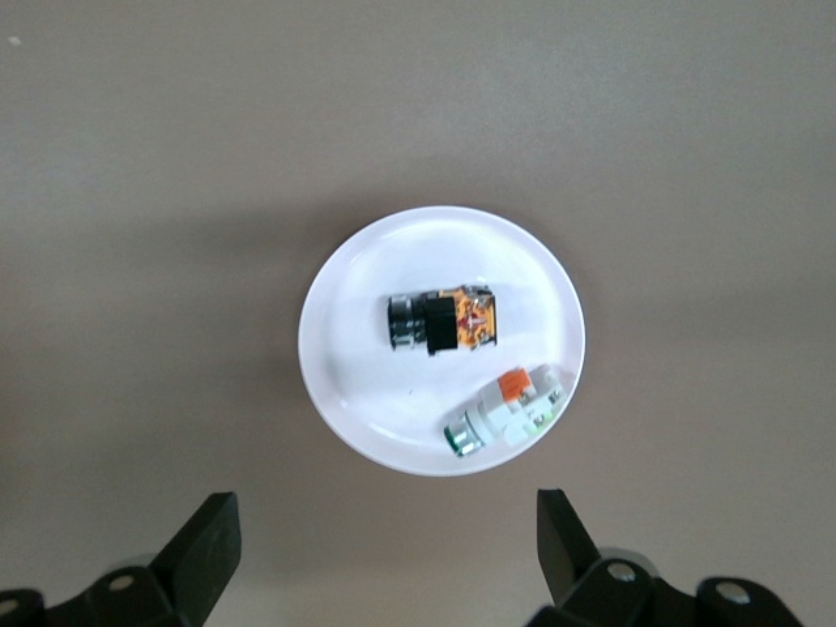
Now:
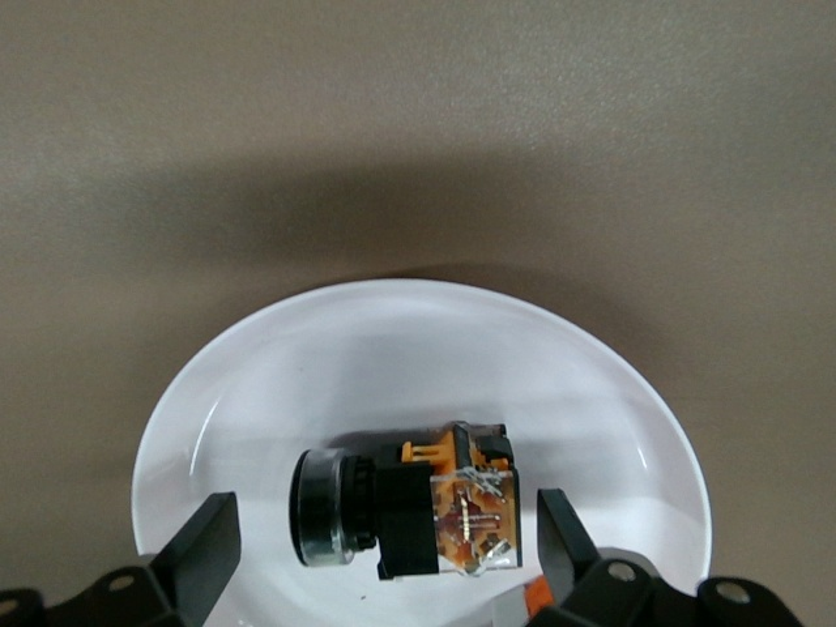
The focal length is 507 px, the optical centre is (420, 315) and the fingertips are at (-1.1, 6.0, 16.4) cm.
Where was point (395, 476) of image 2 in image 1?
[436, 302]
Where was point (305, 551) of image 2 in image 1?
[396, 336]
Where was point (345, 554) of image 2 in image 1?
[413, 343]
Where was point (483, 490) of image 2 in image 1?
[479, 305]
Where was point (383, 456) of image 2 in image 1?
[430, 295]
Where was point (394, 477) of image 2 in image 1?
[435, 302]
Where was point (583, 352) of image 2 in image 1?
[525, 245]
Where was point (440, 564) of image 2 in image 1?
[458, 345]
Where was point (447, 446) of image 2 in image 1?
[460, 291]
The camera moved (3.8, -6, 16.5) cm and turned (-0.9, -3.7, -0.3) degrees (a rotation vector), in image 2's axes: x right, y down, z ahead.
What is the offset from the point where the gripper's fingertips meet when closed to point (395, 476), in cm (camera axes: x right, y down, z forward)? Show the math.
Match in image 1: (436, 302)
Lens distortion: small
With the camera's turn undone = (436, 302) rotated by (0.9, 3.7, 0.3) degrees = (469, 294)
Shift in y = 294 - 476 = -182 px
Pixels from centre = 294 - 315 = -21 px
Depth = (focal length * move down - pixels from centre * move ahead) / shift = (507 * (-6) - (-21) * 16.5) / (-182) = (-3042 - (-346.5)) / (-182) = -2695.5 / (-182) = 14.8 cm
Right of the camera = (x - centre x) * depth / focal length = (395 - 420) * 14.8 / 507 = -0.7 cm
Down from the camera = (y - centre y) * depth / focal length = (476 - 315) * 14.8 / 507 = 4.7 cm
Offset = (right, down, depth) - fingertips = (-0.7, 4.7, 14.8) - (-1.1, 6.0, 16.4) = (0.4, -1.3, -1.6) cm
Is that point where the fingertips would close? maybe
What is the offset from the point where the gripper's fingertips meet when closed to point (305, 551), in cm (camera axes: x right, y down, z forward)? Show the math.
Match in image 1: (396, 336)
Lens distortion: small
With the camera's turn undone = (396, 336) rotated by (0.9, 3.7, 0.3) degrees = (429, 328)
Shift in y = 328 - 551 = -223 px
Pixels from centre = 328 - 315 = 13 px
Depth = (focal length * move down - pixels from centre * move ahead) / shift = (507 * (-6) - 13 * 16.5) / (-223) = (-3042 - 214.5) / (-223) = -3256.5 / (-223) = 14.6 cm
Right of the camera = (x - centre x) * depth / focal length = (305 - 420) * 14.6 / 507 = -3.3 cm
Down from the camera = (y - centre y) * depth / focal length = (551 - 315) * 14.6 / 507 = 6.8 cm
Offset = (right, down, depth) - fingertips = (-3.3, 6.8, 14.6) - (-1.1, 6.0, 16.4) = (-2.2, 0.8, -1.8) cm
Is that point where the fingertips would close? maybe
